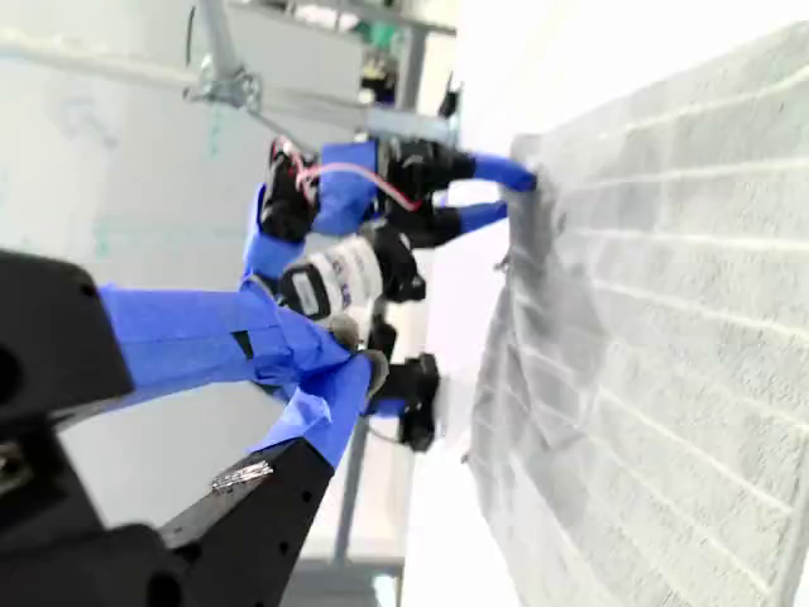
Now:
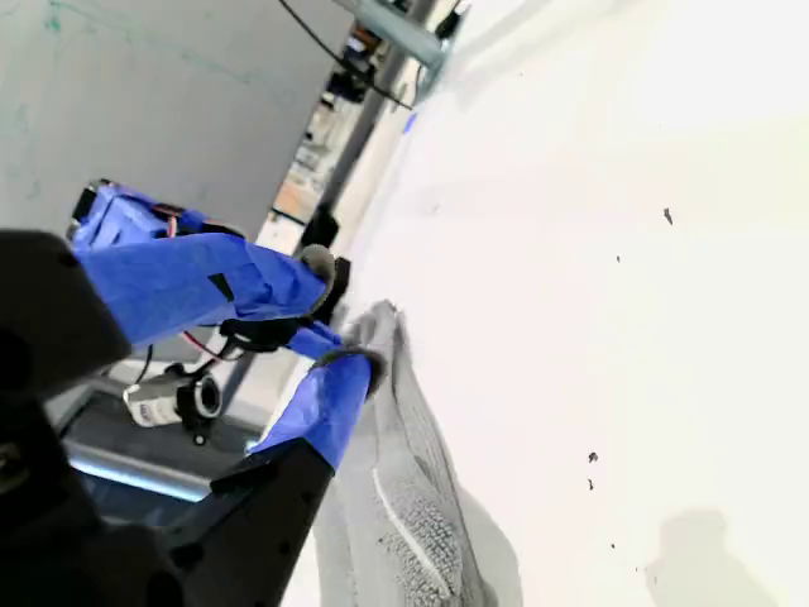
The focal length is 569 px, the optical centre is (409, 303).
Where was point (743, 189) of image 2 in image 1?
out of view
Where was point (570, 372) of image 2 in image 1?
[756, 360]
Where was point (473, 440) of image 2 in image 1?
[664, 481]
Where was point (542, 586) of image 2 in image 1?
out of view
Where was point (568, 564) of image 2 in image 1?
out of view
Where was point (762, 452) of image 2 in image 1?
out of view
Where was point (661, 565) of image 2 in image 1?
out of view
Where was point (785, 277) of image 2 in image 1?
out of view
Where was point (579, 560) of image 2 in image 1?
out of view
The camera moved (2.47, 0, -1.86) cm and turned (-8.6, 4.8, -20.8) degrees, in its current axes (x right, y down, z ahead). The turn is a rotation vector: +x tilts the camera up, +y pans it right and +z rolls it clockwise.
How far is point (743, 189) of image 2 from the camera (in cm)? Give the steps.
In image 1: out of view, so can't triangulate
Estimated depth ≈ 16.2 cm
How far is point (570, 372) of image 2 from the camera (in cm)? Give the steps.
In image 1: (756, 360)
Lens distortion: small
Without the rotation = (756, 360) rotated by (8.6, -4.8, 20.8) degrees = (664, 380)
Disparity in x = 664 - 570 = 94 px
Pixels from centre = 664 - 409 = 255 px
Depth = (focal length · move right - pixels from centre · move ahead) / disparity = (569 · 2.47 - 255 · (-1.86)) / 94 = (1405.43 - (-474.3)) / 94 = 1879.73 / 94 = 20.0 cm
